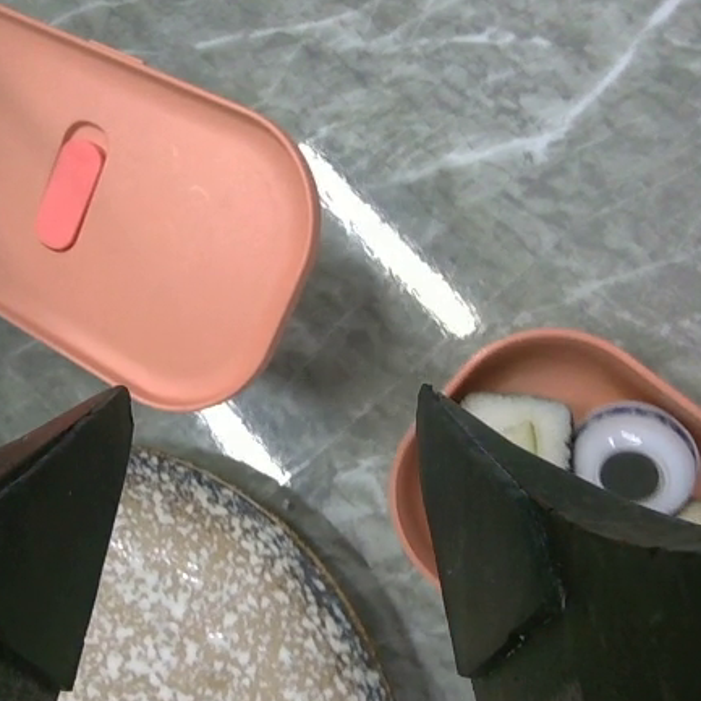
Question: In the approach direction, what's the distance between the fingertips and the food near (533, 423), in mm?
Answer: 38

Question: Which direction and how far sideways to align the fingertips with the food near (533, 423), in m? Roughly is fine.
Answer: right: 0.09

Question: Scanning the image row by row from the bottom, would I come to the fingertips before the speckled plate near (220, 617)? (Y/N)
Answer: N

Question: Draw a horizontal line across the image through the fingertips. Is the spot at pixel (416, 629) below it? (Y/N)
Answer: Y

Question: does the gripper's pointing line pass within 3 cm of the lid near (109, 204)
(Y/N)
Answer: N

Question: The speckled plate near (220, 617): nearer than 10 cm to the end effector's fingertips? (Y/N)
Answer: N

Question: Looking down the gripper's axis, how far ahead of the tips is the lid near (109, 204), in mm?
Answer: 90

